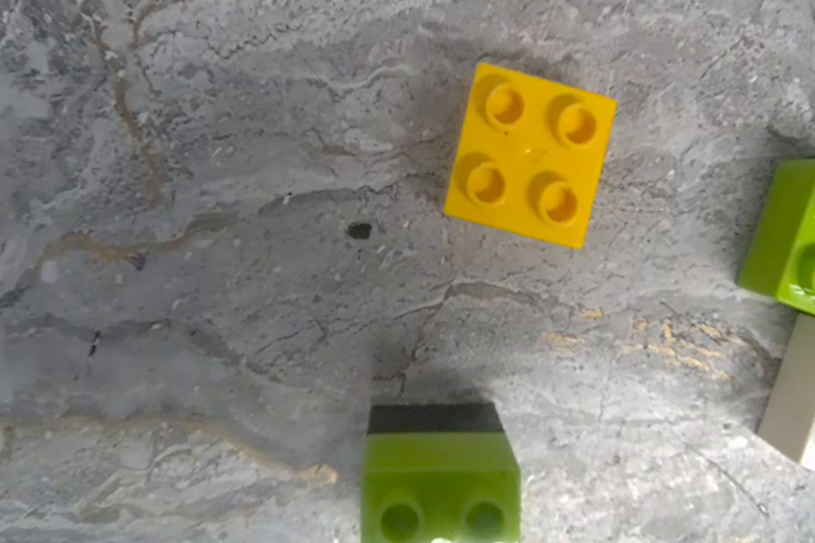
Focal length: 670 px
> Fingers open to 70 mm. Is the yellow brick located at 530,152 too wide for them?
[a] No
[b] Yes
[a] No
> Is it left or right that the yellow brick located at 530,152 needs to move in order to be horizontally centred in the image?
[a] left
[b] right
[a] left
